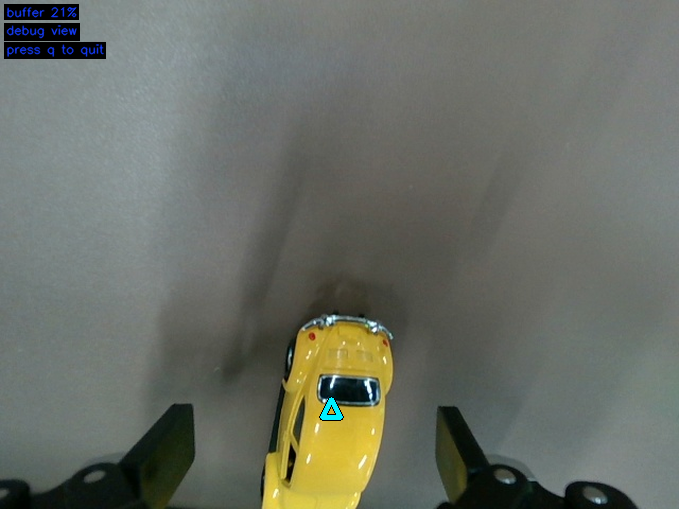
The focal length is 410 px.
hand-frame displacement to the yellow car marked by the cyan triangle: Right 1 cm; up 1 cm; back 1 cm.
